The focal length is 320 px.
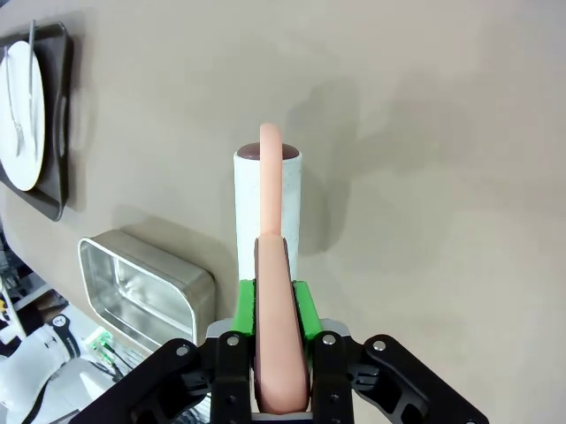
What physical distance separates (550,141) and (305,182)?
20.4 cm

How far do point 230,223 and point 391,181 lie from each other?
0.154m

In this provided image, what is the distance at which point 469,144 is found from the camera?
0.204 metres

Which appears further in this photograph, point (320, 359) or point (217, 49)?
point (217, 49)

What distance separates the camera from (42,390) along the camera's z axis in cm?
53.0

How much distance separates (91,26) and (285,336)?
40.8 cm

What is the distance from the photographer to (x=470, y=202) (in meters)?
0.217

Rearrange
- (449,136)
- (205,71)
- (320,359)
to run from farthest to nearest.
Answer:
1. (205,71)
2. (449,136)
3. (320,359)

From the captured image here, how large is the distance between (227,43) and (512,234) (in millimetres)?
285

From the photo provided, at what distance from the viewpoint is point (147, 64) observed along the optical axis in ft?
0.917

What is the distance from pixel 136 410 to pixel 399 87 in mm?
240

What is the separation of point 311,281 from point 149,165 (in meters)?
0.206

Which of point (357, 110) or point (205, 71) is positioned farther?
point (205, 71)

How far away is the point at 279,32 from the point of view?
8.95 inches

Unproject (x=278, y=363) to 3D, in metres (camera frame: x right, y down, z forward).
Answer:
(-0.002, 0.048, 0.097)

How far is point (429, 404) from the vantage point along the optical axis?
0.247 feet

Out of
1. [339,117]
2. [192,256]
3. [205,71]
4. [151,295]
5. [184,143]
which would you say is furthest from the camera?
[151,295]

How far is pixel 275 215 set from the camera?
16.7 centimetres

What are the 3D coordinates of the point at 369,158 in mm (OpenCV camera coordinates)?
(64, -45, 237)

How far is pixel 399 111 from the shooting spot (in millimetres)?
217

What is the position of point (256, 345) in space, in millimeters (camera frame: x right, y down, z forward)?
(-10, 45, 107)

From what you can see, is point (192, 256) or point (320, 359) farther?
point (192, 256)

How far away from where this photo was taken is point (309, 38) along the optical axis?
222 millimetres
